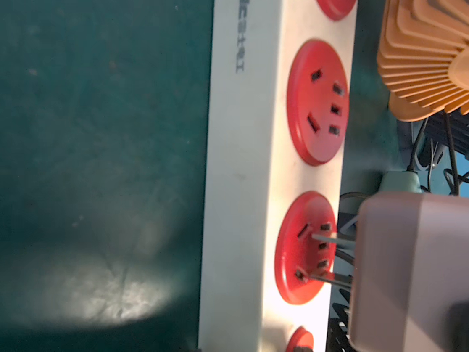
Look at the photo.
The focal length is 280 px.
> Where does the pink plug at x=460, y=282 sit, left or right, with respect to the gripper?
right
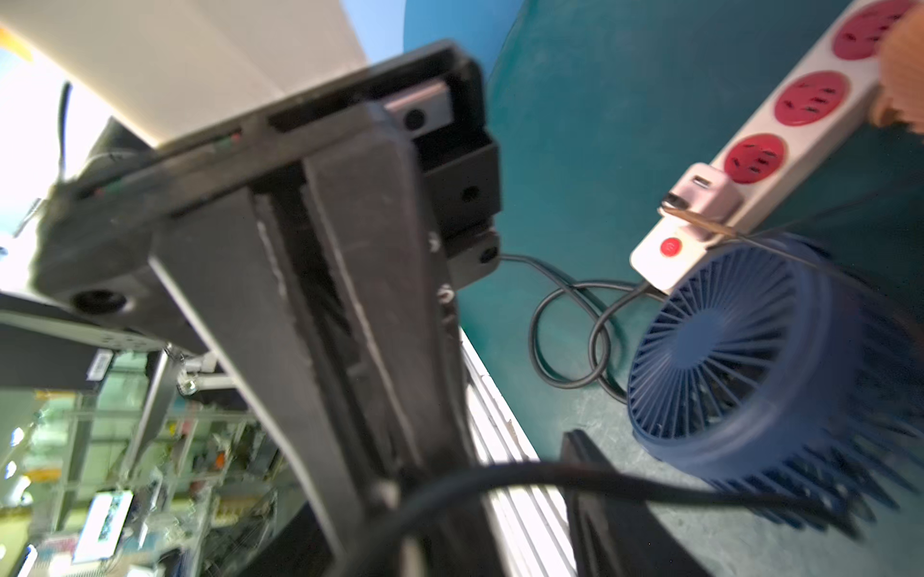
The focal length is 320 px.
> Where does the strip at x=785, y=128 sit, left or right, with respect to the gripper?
right
